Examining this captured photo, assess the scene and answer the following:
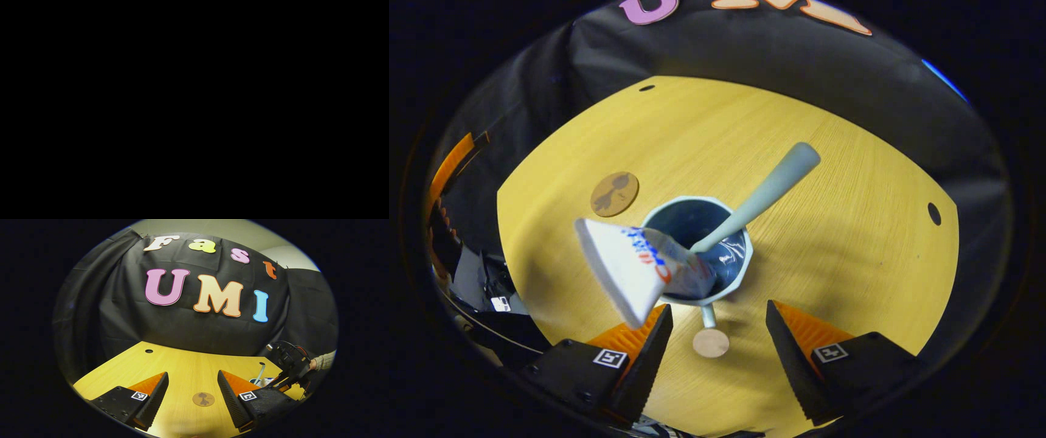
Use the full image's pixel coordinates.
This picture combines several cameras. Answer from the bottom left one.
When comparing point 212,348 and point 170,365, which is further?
point 212,348

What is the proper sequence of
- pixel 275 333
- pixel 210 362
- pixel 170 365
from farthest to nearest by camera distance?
pixel 275 333 → pixel 210 362 → pixel 170 365

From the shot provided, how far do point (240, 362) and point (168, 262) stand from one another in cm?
98.3

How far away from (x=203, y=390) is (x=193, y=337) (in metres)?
0.429

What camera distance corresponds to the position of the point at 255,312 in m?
0.640

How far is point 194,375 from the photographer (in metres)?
0.428

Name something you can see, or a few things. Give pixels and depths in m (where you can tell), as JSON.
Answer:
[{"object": "toothbrush", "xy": [260, 373]}, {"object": "desktop", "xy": [182, 364], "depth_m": 0.511}, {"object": "coaster", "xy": [203, 399], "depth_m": 0.278}]

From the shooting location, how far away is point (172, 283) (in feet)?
1.874

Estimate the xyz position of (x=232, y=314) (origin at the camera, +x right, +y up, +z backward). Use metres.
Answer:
(0.275, 0.126, -0.651)

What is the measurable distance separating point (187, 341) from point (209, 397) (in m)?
0.474

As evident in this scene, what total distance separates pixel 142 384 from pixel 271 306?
3.109 feet

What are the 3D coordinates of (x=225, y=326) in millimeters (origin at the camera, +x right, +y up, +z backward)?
(221, 35, -672)

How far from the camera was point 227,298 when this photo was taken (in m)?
0.621

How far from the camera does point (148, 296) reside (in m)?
0.587

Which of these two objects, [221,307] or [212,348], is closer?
[221,307]

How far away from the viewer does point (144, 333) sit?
68.1cm

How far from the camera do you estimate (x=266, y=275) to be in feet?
1.837

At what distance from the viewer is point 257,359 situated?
675mm
